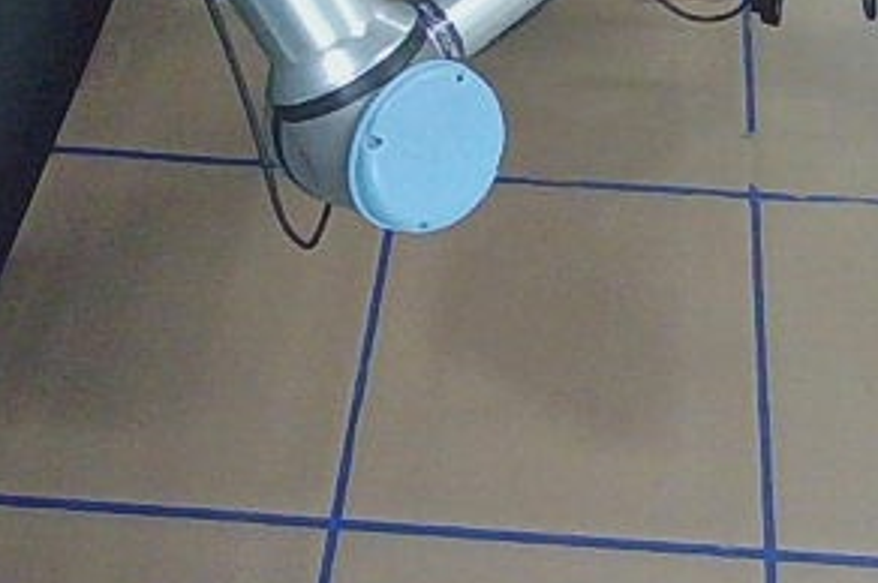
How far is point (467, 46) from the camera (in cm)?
91.6
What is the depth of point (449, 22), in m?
0.90
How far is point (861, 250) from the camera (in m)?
1.20
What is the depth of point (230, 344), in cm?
112.8
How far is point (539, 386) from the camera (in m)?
1.11
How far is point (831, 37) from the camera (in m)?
1.38
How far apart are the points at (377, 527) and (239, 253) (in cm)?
34.5
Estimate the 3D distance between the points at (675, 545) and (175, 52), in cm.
83.0
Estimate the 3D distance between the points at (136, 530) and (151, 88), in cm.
54.5
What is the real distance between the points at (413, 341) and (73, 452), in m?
0.34
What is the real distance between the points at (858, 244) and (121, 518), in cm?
79.1
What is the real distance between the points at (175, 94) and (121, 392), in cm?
38.8
